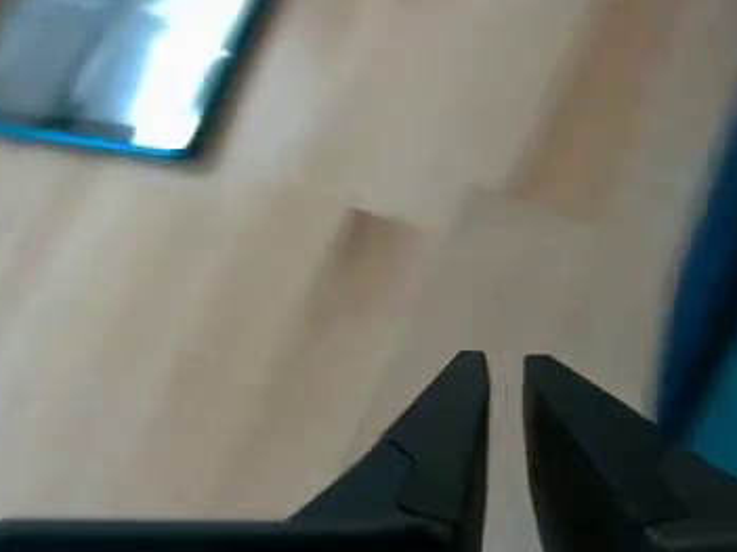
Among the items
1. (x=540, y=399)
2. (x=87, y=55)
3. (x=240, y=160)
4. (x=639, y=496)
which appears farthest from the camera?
(x=87, y=55)

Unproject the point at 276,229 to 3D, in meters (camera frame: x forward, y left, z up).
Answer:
(0.274, 0.035, 0.018)

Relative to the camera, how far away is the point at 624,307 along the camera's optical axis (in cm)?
20.0

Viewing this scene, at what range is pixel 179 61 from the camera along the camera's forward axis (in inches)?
13.12

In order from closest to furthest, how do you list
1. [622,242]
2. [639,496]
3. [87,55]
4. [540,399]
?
[639,496]
[540,399]
[622,242]
[87,55]

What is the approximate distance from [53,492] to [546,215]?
217mm

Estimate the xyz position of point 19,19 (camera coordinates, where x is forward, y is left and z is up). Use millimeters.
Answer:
(413, 200, 149)

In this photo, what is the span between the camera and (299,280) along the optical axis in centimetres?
26.1

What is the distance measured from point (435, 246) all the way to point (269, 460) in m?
0.094

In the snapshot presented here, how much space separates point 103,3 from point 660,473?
397 mm

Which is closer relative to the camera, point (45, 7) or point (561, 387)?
point (561, 387)

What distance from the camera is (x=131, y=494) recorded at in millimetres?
263

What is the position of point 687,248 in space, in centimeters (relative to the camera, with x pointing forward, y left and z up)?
(19.5, -9.6, 0.8)

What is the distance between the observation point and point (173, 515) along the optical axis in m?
0.252

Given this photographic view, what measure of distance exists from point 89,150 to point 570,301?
0.249m

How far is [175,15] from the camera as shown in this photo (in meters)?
0.348

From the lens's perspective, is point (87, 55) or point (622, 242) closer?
point (622, 242)

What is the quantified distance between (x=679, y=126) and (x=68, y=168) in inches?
11.04

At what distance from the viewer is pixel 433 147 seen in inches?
9.94

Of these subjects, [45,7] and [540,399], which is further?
[45,7]

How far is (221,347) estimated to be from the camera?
267mm

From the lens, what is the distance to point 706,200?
0.638 feet

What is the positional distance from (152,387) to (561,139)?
0.595 feet
